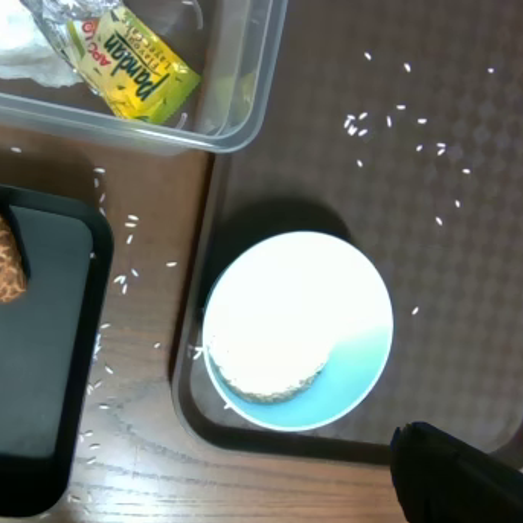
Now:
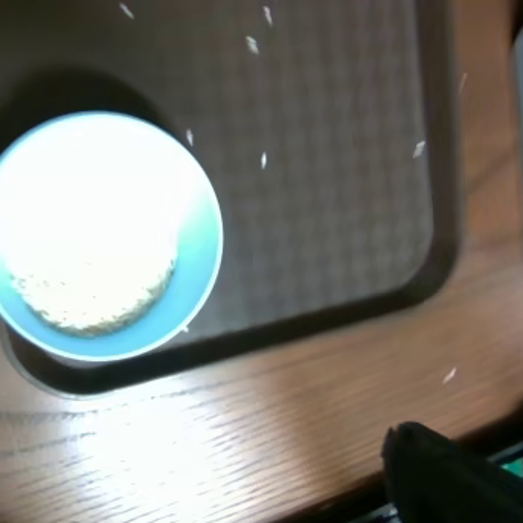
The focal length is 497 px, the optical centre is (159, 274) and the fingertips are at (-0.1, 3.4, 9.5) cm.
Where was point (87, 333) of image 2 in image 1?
[247, 397]
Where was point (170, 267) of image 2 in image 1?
[318, 368]
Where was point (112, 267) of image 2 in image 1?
[279, 351]
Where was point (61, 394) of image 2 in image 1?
[195, 437]
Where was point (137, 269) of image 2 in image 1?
[296, 360]
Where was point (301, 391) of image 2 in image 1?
[371, 512]
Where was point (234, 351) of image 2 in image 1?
[334, 456]
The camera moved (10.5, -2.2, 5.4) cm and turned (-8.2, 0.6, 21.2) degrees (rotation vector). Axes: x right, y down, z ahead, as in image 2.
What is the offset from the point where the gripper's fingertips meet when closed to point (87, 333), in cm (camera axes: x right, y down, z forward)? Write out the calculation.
Same point in image 1: (247, 397)
Lens distortion: small
Without the rotation = (247, 397) rotated by (8.2, -0.6, -21.2) degrees = (265, 287)
Shift in x = 265 − 87 = 178 px
Pixels from centre = 265 − 159 = 106 px
Depth = (focal length × move right − pixels from centre × move ahead) / shift = (497 × 10.5 − 106 × 5.4) / 178 = (5218.5 − 572.4) / 178 = 4646.1 / 178 = 26.1 cm
Right of the camera = (x − centre x) × depth / focal length = (87 − 159) × 26.1 / 497 = -3.8 cm
Down from the camera = (y − centre y) × depth / focal length = (333 − 274) × 26.1 / 497 = 3.1 cm
Offset = (right, down, depth) − fingertips = (-3.8, 3.1, 26.1) − (-0.1, 3.4, 9.5) = (-3.7, -0.3, 16.6) cm
Between the fingers? no
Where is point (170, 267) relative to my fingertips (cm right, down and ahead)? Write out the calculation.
Same point in image 1: (318, 368)
Lens distortion: small
Without the rotation = (318, 368) rotated by (8.2, -0.6, -21.2) degrees = (321, 235)
Shift in x = 321 − 170 = 151 px
Pixels from centre = 321 − 159 = 162 px
Depth = (focal length × move right − pixels from centre × move ahead) / shift = (497 × 10.5 − 162 × 5.4) / 151 = (5218.5 − 874.8) / 151 = 4343.7 / 151 = 28.8 cm
Right of the camera = (x − centre x) × depth / focal length = (170 − 159) × 28.8 / 497 = 0.6 cm
Down from the camera = (y − centre y) × depth / focal length = (267 − 274) × 28.8 / 497 = -0.4 cm
Offset = (right, down, depth) − fingertips = (0.6, -0.4, 28.8) − (-0.1, 3.4, 9.5) = (0.7, -3.8, 19.3) cm
Between the fingers? no
